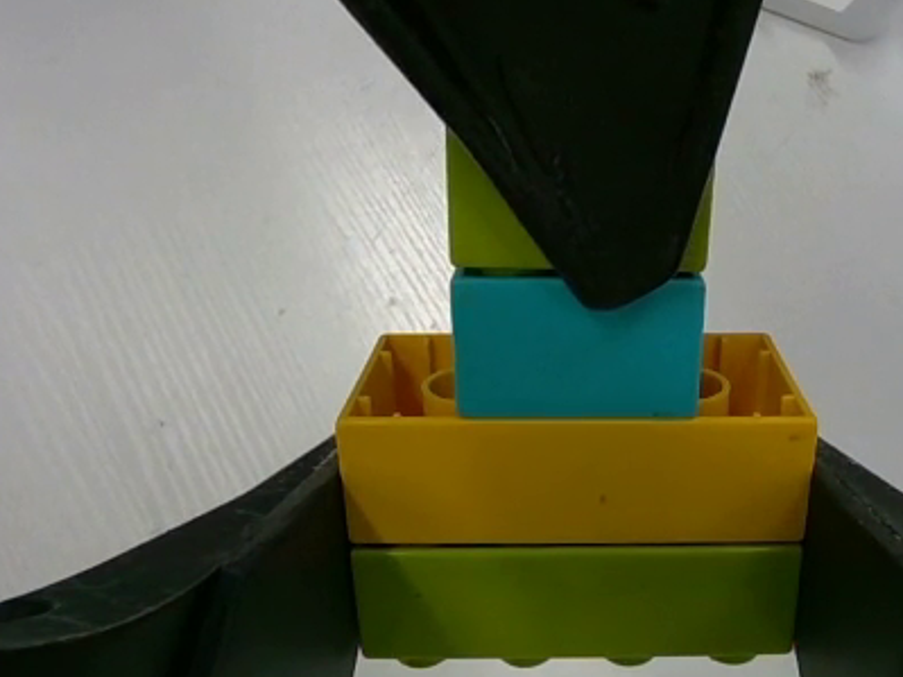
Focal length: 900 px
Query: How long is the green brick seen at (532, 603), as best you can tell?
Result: Around 6 cm.
